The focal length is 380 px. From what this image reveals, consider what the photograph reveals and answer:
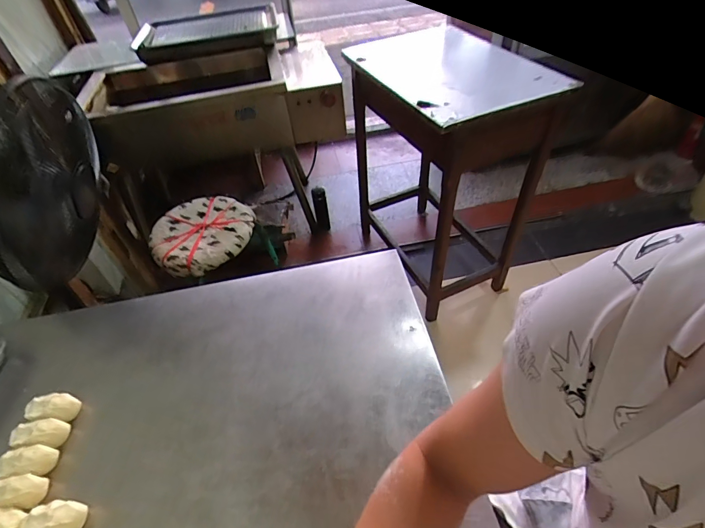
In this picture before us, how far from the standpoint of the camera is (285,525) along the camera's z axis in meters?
0.50

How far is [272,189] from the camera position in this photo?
6.720 feet

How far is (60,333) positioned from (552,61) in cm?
162.3

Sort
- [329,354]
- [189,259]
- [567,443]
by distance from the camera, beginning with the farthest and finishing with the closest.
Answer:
1. [189,259]
2. [329,354]
3. [567,443]

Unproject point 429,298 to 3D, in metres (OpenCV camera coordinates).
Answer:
(0.270, 0.123, 1.351)

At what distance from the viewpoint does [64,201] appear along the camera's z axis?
815 millimetres

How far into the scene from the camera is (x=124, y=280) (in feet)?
4.88

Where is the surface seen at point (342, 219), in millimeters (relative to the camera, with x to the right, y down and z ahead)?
(-46, -215, 1829)

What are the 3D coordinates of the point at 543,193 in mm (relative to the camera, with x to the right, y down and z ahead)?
(855, -314, 1711)

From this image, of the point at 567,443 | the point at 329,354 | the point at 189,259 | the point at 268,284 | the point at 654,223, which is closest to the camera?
the point at 567,443

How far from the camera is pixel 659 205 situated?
157.2 cm

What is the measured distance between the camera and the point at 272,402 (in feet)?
2.07

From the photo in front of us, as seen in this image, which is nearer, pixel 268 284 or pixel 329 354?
pixel 329 354

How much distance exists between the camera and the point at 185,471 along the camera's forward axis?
556 millimetres

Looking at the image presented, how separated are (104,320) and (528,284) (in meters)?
1.40

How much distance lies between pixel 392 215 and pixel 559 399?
1.52 meters

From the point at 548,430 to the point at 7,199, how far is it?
0.92m

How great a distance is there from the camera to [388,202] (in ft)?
5.47

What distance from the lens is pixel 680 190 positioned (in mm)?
1595

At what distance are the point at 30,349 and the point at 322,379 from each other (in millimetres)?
612

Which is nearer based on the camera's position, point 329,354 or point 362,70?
point 329,354

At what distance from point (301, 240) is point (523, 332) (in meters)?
1.51

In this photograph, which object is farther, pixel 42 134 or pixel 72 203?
pixel 72 203
